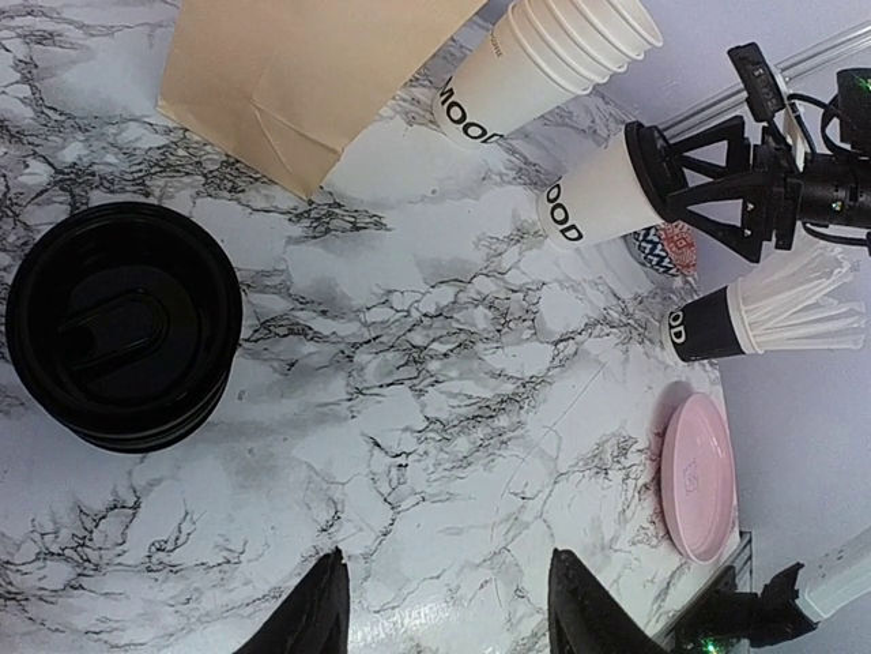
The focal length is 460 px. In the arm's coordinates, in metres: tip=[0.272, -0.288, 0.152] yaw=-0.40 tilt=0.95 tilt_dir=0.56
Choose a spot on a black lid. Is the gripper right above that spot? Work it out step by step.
Black lid: at (125, 305)
Spot straight below the gripper: (266, 516)
Gap right in the image ≈ -0.077 m
Gap up in the image ≈ 0.080 m
Image right, in the arm's axes = (cos(yaw), sin(yaw)) = (cos(-0.40), sin(-0.40)) = (0.921, -0.389)
Image up, in the arm's axes = (-sin(yaw), cos(yaw)) = (0.389, 0.921)
Move = gap right × image right + gap up × image up = -0.077 × (0.921, -0.389) + 0.080 × (0.389, 0.921) = (-0.040, 0.104) m
New position = tip + move = (0.272, -0.288) + (-0.040, 0.104) = (0.232, -0.184) m
Distance to move = √((-0.040)² + 0.104²) = 0.111 m
Lined up (within 0.02 m)? 0.111 ≥ 0.02, so no
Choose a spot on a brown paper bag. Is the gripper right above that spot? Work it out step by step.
Brown paper bag: at (276, 81)
Spot straight below the gripper: (266, 516)
Gap right in the image ≈ -0.040 m, ignoring height (the point only appears right of the landing spot because of the viewpoint)
Gap up in the image ≈ 0.187 m
Image right, in the arm's axes = (cos(yaw), sin(yaw)) = (cos(-0.40), sin(-0.40)) = (0.921, -0.389)
Image up, in the arm's axes = (-sin(yaw), cos(yaw)) = (0.389, 0.921)
Move = gap right × image right + gap up × image up = -0.040 × (0.921, -0.389) + 0.187 × (0.389, 0.921) = (0.036, 0.188) m
New position = tip + move = (0.272, -0.288) + (0.036, 0.188) = (0.308, -0.100) m
Distance to move = √(0.036² + 0.188²) = 0.191 m
Lined up (within 0.02 m)? 0.191 ≥ 0.02, so no
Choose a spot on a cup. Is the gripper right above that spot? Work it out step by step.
Cup: at (600, 203)
Spot straight below the gripper: (266, 516)
Gap right in the image ≈ 0.222 m
Gap up in the image ≈ 0.227 m
Image right, in the arm's axes = (cos(yaw), sin(yaw)) = (cos(-0.40), sin(-0.40)) = (0.921, -0.389)
Image up, in the arm's axes = (-sin(yaw), cos(yaw)) = (0.389, 0.921)
Move = gap right × image right + gap up × image up = 0.222 × (0.921, -0.389) + 0.227 × (0.389, 0.921) = (0.293, 0.123) m
New position = tip + move = (0.272, -0.288) + (0.293, 0.123) = (0.565, -0.165) m
Distance to move = √(0.293² + 0.123²) = 0.318 m
Lined up (within 0.02 m)? 0.318 ≥ 0.02, so no
